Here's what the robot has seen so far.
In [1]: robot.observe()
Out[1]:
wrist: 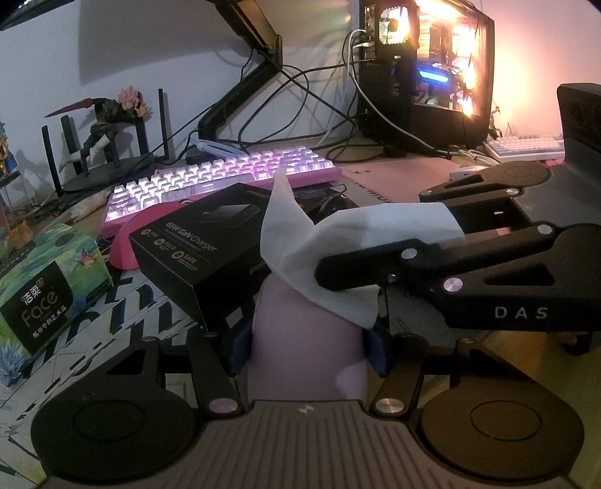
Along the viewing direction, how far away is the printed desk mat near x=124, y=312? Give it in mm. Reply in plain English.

It's about 173 mm away.

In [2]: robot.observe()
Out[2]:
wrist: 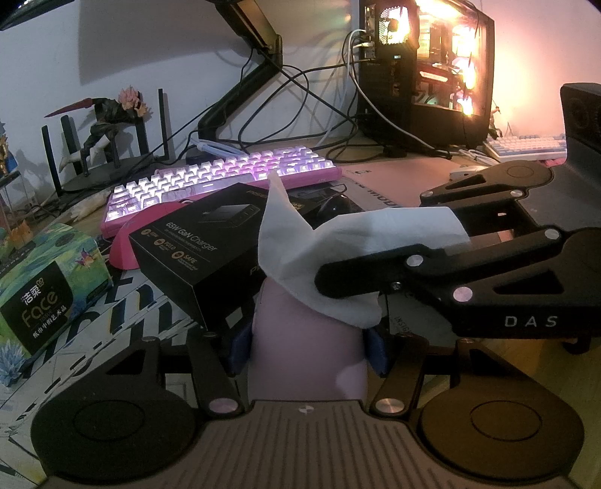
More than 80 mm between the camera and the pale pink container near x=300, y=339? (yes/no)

Yes.

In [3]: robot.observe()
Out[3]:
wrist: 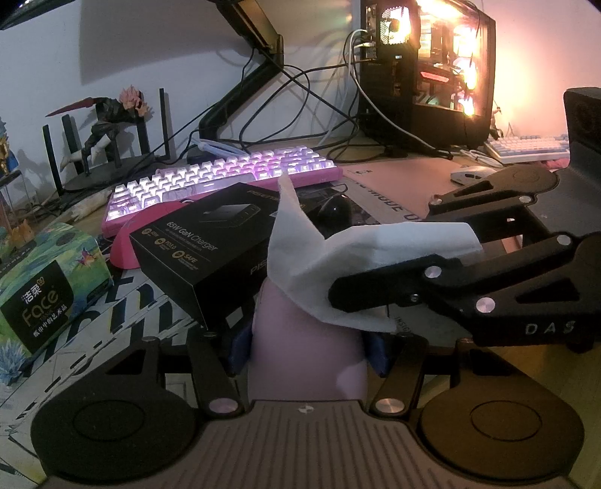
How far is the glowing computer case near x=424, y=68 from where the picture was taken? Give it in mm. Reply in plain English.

That's 502 mm.

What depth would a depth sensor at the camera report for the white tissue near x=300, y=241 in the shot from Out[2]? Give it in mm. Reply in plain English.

Looks like 118 mm.

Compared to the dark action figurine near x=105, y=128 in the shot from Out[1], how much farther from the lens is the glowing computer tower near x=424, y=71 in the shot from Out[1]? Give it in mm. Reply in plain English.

The glowing computer tower near x=424, y=71 in the shot from Out[1] is farther by 121 mm.

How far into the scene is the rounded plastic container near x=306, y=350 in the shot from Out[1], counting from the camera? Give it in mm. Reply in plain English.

It's 111 mm away.

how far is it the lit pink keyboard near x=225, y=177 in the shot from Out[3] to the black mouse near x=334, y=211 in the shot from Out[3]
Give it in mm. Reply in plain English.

Roughly 182 mm in a straight line.

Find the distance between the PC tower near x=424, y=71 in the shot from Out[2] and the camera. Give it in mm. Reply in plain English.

About 514 mm from the camera.

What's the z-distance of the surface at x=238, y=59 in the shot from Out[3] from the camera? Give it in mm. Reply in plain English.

Looks like 490 mm.

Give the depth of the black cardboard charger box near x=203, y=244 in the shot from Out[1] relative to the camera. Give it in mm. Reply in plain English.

The depth is 180 mm.

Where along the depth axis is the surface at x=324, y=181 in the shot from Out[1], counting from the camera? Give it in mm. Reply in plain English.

About 366 mm from the camera.

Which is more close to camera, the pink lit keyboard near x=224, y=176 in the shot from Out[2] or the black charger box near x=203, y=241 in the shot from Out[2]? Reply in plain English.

Should be the black charger box.

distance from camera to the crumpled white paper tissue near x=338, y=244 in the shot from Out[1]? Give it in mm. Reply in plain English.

119 mm, roughly.

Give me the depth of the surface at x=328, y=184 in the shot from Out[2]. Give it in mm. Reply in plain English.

The camera is 369 mm from the surface at x=328, y=184 in the shot from Out[2].

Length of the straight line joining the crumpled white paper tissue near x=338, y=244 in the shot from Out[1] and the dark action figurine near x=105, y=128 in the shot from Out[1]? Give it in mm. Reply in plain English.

534 mm or so.

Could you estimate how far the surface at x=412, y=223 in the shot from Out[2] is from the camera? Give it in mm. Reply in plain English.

104 mm or so.

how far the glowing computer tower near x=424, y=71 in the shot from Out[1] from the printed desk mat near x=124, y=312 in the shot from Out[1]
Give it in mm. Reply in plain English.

710 mm or so.

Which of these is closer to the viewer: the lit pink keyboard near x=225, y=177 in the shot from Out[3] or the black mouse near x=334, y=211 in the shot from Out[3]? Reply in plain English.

It looks like the black mouse is nearer.

